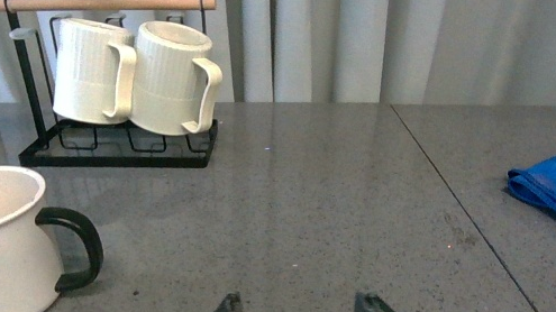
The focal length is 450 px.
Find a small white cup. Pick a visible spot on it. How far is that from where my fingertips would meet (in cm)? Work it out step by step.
Where the fingertips would meet: at (281, 303), depth ~ 10.0 cm
Small white cup: at (94, 60), depth ~ 42.1 cm
Ahead = object depth - fingertip depth = 42.1 - 10.0 = 32.1 cm
Right of the fingertips ~ -15.1 cm
Down from the fingertips ~ -15.8 cm
Distance = sqrt(ahead**2 + right**2 + down**2) = sqrt(32.1**2 + (-15.1)**2 + (-15.8)**2) = 38.8 cm
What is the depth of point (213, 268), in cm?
34.6
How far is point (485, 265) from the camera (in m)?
0.35
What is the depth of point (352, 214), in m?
0.41
